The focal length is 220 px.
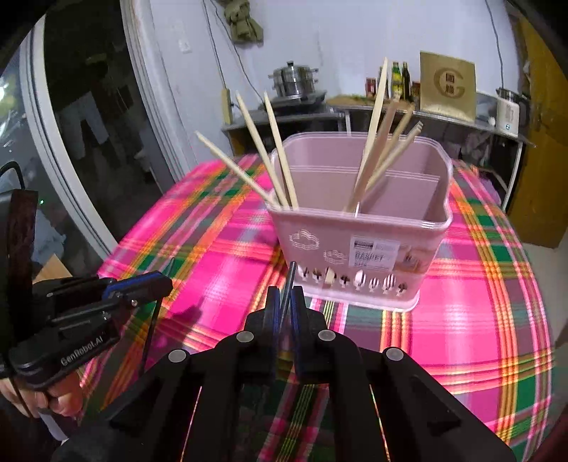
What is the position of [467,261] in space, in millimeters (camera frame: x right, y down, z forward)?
(235, 29, 204)

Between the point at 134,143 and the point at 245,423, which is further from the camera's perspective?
the point at 134,143

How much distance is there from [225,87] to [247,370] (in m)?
1.449

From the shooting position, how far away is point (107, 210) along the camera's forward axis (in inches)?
86.61

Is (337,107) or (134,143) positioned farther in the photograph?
(134,143)

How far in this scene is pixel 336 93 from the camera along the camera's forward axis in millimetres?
1207

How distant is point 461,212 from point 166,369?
40.2 cm

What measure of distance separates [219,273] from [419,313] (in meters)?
0.246

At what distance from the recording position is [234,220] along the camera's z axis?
1.189 ft

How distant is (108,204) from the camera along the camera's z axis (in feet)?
7.209

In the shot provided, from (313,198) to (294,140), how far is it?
6.5 centimetres

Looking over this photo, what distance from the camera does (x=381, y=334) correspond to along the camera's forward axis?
178mm

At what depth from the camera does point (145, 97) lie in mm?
845

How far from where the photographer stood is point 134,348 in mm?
206

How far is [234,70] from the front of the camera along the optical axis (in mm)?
1098

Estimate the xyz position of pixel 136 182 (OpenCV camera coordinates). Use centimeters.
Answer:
(-205.6, -78.9, 251.3)

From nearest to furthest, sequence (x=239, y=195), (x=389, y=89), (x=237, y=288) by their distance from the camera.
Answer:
(x=237, y=288)
(x=239, y=195)
(x=389, y=89)

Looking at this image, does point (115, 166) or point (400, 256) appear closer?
point (400, 256)

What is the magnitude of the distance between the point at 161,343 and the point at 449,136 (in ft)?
5.364

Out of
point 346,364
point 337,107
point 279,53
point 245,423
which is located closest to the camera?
point 346,364

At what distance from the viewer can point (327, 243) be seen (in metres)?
0.172

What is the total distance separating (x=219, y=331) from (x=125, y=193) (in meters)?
3.106

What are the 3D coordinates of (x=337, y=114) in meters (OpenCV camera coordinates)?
(0.265, -0.595, 0.912)
